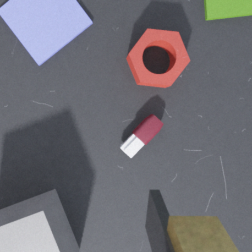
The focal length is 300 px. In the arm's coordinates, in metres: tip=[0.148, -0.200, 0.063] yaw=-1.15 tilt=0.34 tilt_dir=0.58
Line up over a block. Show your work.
Block: pixel (26, 234)
Spot straight below the gripper: (68, 152)
Gap right in the picture ≈ -0.021 m
Gap up in the picture ≈ -0.047 m
Picture right, in the arm's axes = (cos(yaw), sin(yaw)) = (cos(-1.15), sin(-1.15)) = (0.408, -0.913)
Picture up, in the arm's axes = (-sin(yaw), cos(yaw)) = (0.913, 0.408)
Move = gap right × picture right + gap up × picture up = -0.021 × (0.408, -0.913) + (-0.047) × (0.913, 0.408) = (-0.051, 0.000) m
Goal = tip + move = (0.148, -0.200) + (-0.051, 0.000) = (0.097, -0.200) m
Distance to move = √((-0.051)² + 0.000²) = 0.051 m
Already lined up (within 0.02 m)? 0.051 ≥ 0.02, so no
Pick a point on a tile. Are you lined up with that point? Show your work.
Tile: pixel (44, 24)
Spot straight below the gripper: (68, 152)
Gap right in the picture ≈ -0.018 m
Gap up in the picture ≈ 0.101 m
Picture right, in the arm's axes = (cos(yaw), sin(yaw)) = (cos(-1.15), sin(-1.15)) = (0.408, -0.913)
Picture up, in the arm's axes = (-sin(yaw), cos(yaw)) = (0.913, 0.408)
Move = gap right × picture right + gap up × picture up = -0.018 × (0.408, -0.913) + 0.101 × (0.913, 0.408) = (0.085, 0.058) m
Goal = tip + move = (0.148, -0.200) + (0.085, 0.058) = (0.233, -0.142) m
Distance to move = √(0.085² + 0.058²) = 0.103 m
Lined up (within 0.02 m)? 0.103 ≥ 0.02, so no
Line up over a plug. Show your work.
Plug: pixel (142, 134)
Spot straight below the gripper: (68, 152)
Gap right in the picture ≈ 0.058 m
Gap up in the picture ≈ 0.017 m
Picture right, in the arm's axes = (cos(yaw), sin(yaw)) = (cos(-1.15), sin(-1.15)) = (0.408, -0.913)
Picture up, in the arm's axes = (-sin(yaw), cos(yaw)) = (0.913, 0.408)
Move = gap right × picture right + gap up × picture up = 0.058 × (0.408, -0.913) + 0.017 × (0.913, 0.408) = (0.039, -0.046) m
Goal = tip + move = (0.148, -0.200) + (0.039, -0.046) = (0.187, -0.246) m
Distance to move = √(0.039² + (-0.046)²) = 0.060 m
Already lined up (within 0.02 m)? 0.060 ≥ 0.02, so no
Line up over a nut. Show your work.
Nut: pixel (170, 47)
Spot straight below the gripper: (68, 152)
Gap right in the picture ≈ 0.077 m
Gap up in the picture ≈ 0.082 m
Picture right, in the arm's axes = (cos(yaw), sin(yaw)) = (cos(-1.15), sin(-1.15)) = (0.408, -0.913)
Picture up, in the arm's axes = (-sin(yaw), cos(yaw)) = (0.913, 0.408)
Move = gap right × picture right + gap up × picture up = 0.077 × (0.408, -0.913) + 0.082 × (0.913, 0.408) = (0.106, -0.037) m
Goal = tip + move = (0.148, -0.200) + (0.106, -0.037) = (0.254, -0.237) m
Distance to move = √(0.106² + (-0.037)²) = 0.112 m
Already lined up (within 0.02 m)? 0.112 ≥ 0.02, so no
